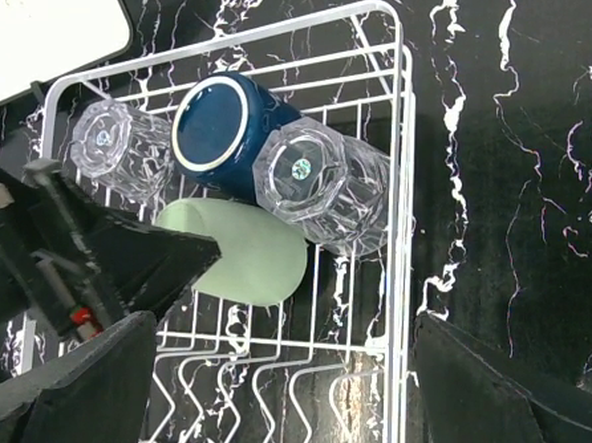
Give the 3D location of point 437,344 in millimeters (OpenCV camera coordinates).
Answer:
(34, 30, 124)

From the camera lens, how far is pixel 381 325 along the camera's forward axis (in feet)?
1.302

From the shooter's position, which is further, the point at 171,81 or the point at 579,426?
the point at 171,81

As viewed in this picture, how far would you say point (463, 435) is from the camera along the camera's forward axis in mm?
105

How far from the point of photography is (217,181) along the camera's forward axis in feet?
1.212

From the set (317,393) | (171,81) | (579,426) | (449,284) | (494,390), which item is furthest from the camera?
(171,81)

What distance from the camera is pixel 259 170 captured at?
339 millimetres

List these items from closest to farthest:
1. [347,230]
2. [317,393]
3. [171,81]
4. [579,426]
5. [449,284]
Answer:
[579,426]
[347,230]
[449,284]
[317,393]
[171,81]

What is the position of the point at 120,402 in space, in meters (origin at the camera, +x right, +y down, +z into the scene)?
(-0.040, 0.041, 0.115)

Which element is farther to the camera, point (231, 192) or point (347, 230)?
point (231, 192)

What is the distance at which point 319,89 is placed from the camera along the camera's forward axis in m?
0.459

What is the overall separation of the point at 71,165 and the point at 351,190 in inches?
15.75

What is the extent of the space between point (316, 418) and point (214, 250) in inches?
7.30

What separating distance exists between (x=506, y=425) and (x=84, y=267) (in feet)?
0.662

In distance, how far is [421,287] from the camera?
38.9 centimetres

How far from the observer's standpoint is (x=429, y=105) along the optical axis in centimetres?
41.2

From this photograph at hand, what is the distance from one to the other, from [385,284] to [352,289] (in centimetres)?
2.7

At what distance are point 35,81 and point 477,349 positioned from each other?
2.003 feet

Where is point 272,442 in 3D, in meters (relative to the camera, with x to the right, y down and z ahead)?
(-0.019, 0.184, 0.420)

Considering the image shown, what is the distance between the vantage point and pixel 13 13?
1.848ft

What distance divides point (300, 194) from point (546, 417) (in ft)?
0.831

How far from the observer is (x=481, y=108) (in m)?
0.393

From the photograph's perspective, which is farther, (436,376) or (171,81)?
(171,81)
